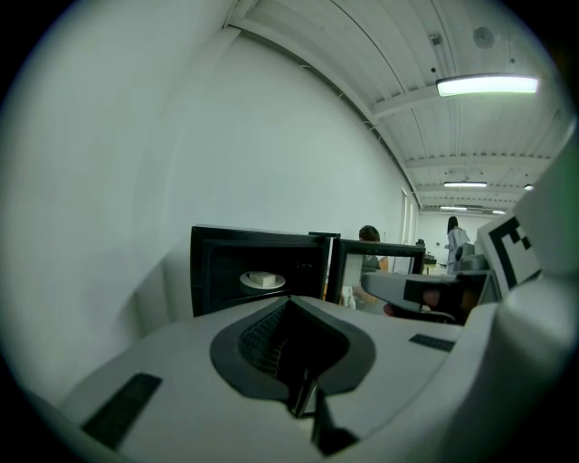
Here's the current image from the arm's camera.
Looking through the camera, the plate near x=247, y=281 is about 401 mm away.
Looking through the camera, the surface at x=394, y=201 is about 2249 mm away.
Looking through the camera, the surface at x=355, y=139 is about 1382 mm away.
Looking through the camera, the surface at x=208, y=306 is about 227 mm away.
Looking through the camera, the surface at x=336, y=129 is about 1170 mm away.
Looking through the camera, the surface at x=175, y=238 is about 534 mm away.
